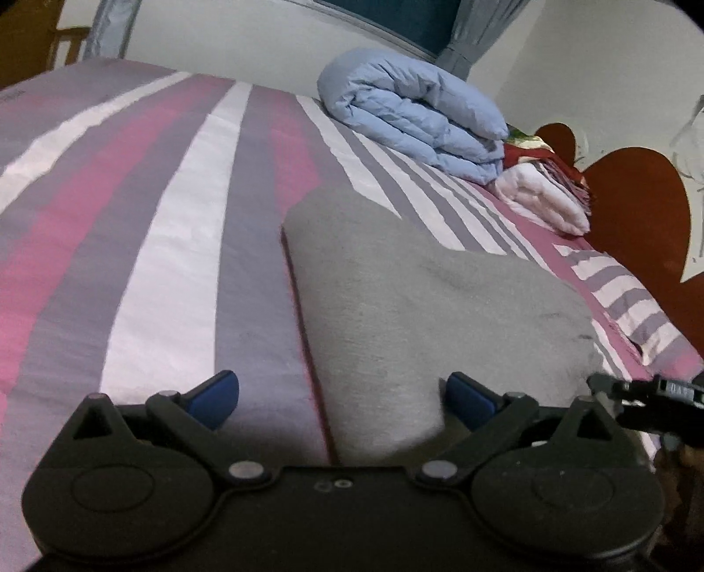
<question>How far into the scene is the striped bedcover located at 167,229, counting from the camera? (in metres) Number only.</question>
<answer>0.202</answer>
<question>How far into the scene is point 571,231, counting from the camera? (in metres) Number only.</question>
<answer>1.044</answer>
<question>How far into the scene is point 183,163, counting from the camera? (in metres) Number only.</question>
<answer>0.282</answer>
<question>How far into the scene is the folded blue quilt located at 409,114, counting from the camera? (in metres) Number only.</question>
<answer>0.738</answer>
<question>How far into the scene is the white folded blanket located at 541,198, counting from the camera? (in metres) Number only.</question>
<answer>0.921</answer>
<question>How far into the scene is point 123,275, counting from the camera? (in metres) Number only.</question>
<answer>0.157</answer>
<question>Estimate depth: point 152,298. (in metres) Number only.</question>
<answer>0.156</answer>
